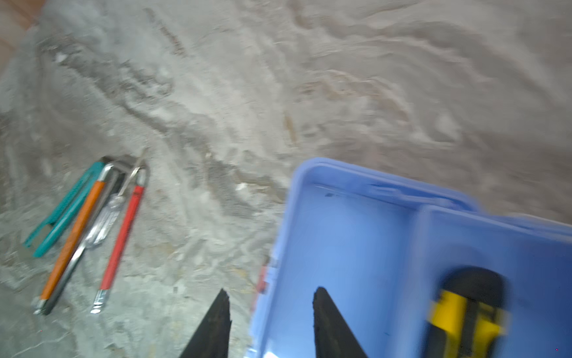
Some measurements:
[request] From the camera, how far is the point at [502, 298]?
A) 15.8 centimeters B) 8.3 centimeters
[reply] A)
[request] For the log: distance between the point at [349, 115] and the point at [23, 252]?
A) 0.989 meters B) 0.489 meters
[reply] B)
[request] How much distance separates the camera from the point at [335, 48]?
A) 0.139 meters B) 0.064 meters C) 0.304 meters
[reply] C)
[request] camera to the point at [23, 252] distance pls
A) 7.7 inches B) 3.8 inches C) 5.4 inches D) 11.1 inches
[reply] D)
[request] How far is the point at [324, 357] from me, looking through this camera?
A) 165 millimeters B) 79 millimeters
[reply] B)
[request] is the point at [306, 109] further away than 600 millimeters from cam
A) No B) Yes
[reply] A)
